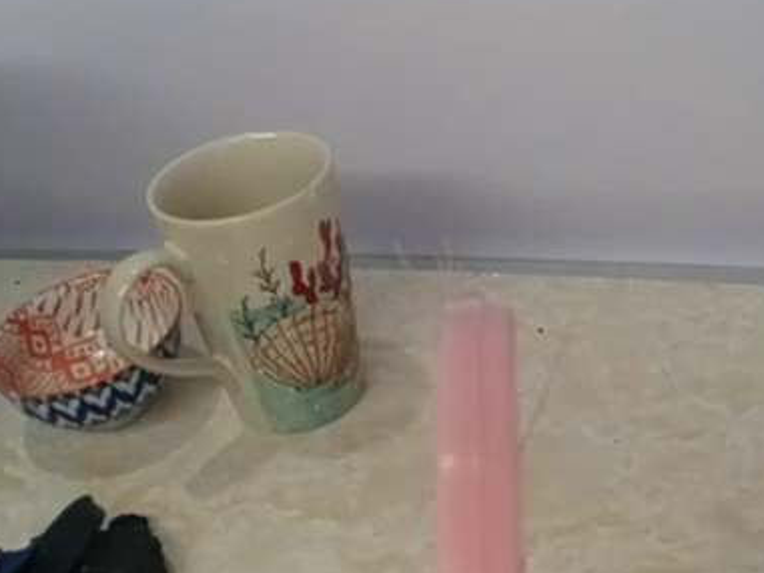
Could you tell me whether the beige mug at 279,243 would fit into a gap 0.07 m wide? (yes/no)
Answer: no
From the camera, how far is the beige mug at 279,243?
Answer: 0.466 m
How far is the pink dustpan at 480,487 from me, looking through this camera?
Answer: 0.119 m
